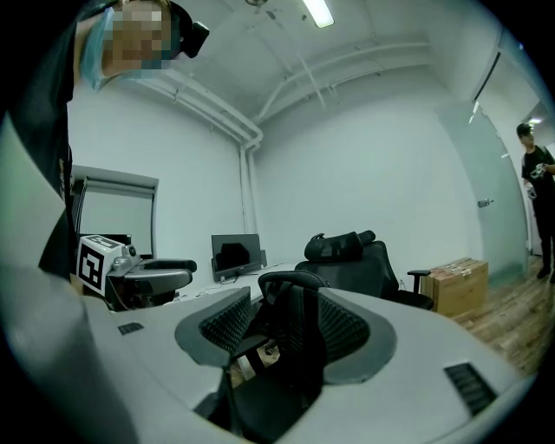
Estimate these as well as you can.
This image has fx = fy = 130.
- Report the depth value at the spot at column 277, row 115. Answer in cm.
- The camera is 236.6 cm from the spot at column 277, row 115.
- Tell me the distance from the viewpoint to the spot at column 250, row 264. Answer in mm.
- The depth is 1521 mm.
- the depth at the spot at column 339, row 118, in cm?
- Depth: 169.8 cm.
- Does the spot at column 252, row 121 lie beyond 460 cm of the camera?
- Nope
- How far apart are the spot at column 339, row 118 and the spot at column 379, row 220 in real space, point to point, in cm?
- Around 172.1 cm, point to point.
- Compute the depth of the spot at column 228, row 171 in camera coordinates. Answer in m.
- The depth is 1.880 m.
